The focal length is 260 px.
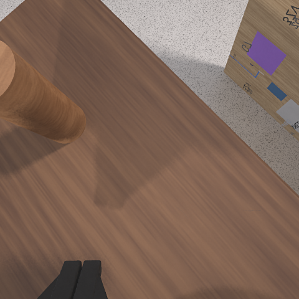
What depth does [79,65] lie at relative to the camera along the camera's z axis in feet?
0.668

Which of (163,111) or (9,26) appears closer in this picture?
(163,111)

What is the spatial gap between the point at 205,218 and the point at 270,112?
0.817 metres

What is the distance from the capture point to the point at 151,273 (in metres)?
0.171

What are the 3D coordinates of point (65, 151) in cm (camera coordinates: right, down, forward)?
(-6.3, 0.2, 19.3)

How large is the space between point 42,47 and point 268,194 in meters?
0.204

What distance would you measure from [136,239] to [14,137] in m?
0.122

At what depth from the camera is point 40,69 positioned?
8.16 inches

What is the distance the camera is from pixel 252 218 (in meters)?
0.170

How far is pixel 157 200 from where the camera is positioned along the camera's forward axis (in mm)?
179

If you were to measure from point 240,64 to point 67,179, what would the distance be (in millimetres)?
770

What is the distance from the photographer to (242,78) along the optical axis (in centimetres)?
86.7

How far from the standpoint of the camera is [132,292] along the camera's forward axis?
0.560ft

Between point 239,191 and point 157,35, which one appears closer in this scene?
point 239,191

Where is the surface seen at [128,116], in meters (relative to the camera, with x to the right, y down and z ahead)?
(-0.016, -0.024, 0.192)

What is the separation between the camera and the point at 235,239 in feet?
0.555

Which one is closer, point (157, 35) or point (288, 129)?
point (288, 129)

